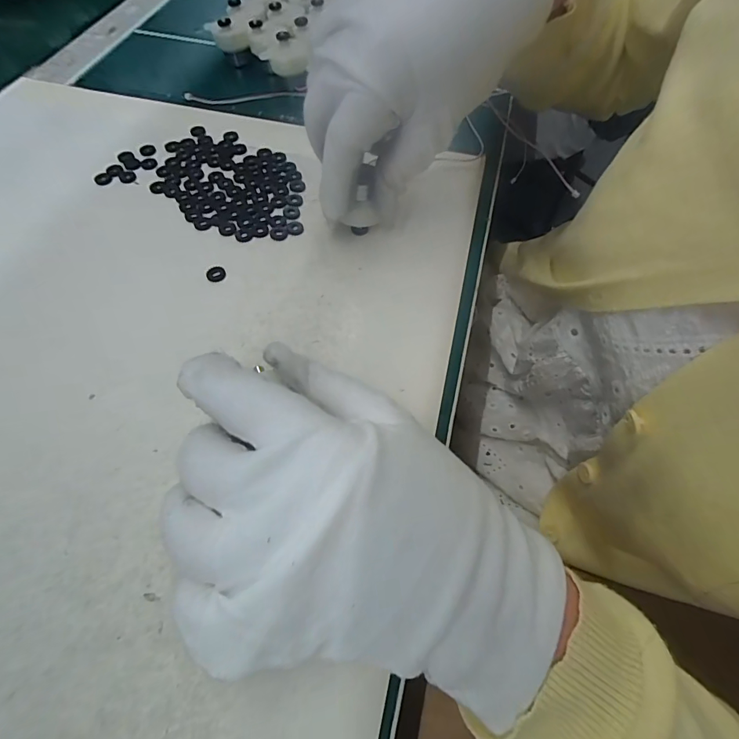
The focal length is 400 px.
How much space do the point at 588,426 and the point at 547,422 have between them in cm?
5.0

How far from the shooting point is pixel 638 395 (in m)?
0.19

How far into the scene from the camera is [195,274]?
233mm

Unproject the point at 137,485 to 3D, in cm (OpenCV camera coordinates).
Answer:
(-10.2, 5.1, 17.8)

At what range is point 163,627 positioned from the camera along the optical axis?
0.503 ft

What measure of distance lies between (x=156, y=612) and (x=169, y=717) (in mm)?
34

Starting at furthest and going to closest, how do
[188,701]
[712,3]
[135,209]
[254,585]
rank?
[135,209], [712,3], [188,701], [254,585]

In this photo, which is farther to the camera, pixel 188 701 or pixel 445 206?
pixel 445 206

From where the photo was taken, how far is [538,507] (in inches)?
11.52

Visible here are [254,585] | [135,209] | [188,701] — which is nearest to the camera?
[254,585]

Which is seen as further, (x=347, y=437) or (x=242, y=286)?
(x=242, y=286)

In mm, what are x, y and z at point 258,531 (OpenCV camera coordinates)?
(-34, 50, 125)

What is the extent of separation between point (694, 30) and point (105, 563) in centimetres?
34.5

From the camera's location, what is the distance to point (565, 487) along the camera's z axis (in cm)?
26.7

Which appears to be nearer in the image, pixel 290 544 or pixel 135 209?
pixel 290 544

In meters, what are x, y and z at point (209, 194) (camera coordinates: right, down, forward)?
(-0.105, -0.116, 0.265)

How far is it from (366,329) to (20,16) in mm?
512

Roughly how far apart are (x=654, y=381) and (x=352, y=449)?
14.7 centimetres

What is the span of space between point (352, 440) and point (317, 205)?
0.19 meters

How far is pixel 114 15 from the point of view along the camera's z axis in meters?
0.37

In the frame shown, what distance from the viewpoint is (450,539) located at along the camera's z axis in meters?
0.13

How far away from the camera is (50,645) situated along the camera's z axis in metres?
0.15

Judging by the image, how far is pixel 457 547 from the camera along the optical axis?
0.416 feet
